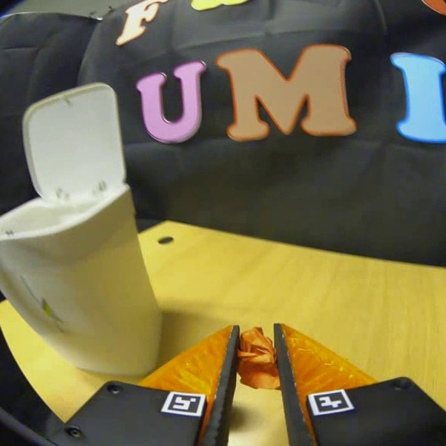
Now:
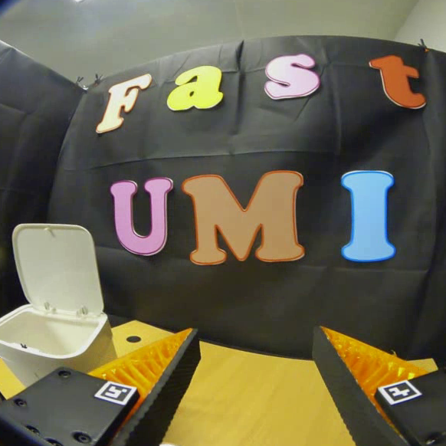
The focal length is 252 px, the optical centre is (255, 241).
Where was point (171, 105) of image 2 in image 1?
[196, 6]
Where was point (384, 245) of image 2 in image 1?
[442, 127]
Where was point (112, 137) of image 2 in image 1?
[134, 44]
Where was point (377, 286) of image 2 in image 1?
[435, 172]
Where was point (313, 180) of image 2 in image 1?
[360, 56]
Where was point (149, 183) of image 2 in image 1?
[178, 69]
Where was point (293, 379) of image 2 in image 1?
[345, 277]
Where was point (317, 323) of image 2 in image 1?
[371, 209]
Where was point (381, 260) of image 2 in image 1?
[440, 143]
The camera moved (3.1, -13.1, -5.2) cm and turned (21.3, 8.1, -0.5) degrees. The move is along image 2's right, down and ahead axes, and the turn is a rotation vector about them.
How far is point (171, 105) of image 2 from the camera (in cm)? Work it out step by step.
Match in image 1: (196, 6)
Lens distortion: too large to triangulate
Estimated depth: about 79.0 cm
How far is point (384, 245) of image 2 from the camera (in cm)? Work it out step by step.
Match in image 1: (442, 127)
Lens distortion: too large to triangulate
Estimated depth: about 63.0 cm
